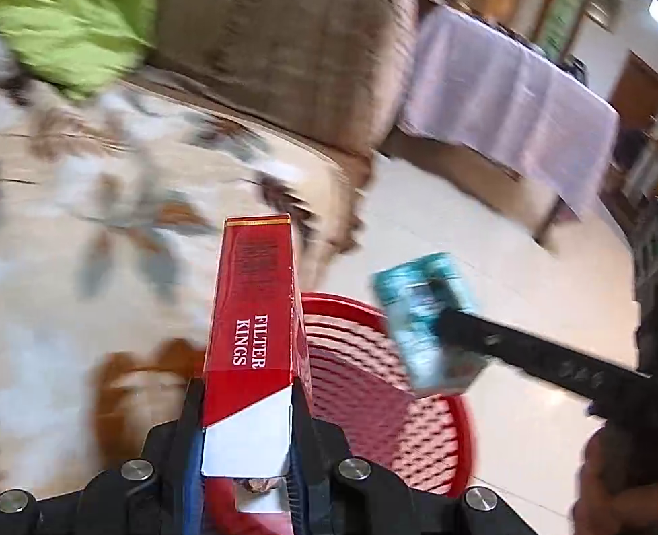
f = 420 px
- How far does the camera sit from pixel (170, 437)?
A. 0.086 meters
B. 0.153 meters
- A
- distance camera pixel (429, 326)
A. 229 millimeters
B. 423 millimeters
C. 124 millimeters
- A
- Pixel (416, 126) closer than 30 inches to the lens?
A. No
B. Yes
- A
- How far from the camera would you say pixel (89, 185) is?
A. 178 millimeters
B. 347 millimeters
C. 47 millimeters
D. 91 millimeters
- B
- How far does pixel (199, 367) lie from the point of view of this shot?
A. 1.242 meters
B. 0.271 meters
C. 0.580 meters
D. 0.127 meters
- B
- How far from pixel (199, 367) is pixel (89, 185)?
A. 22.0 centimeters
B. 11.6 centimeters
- A
